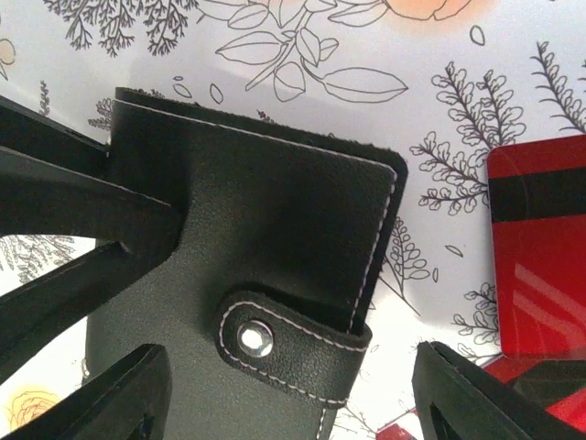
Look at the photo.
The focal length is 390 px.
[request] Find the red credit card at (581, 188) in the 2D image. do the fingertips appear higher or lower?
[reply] lower
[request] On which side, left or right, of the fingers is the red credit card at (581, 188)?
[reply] right
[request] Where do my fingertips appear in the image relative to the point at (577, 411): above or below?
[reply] above
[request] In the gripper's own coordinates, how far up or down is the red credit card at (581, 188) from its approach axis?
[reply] up 4.1 centimetres
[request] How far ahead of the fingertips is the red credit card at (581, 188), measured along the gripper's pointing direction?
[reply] approximately 1.4 centimetres
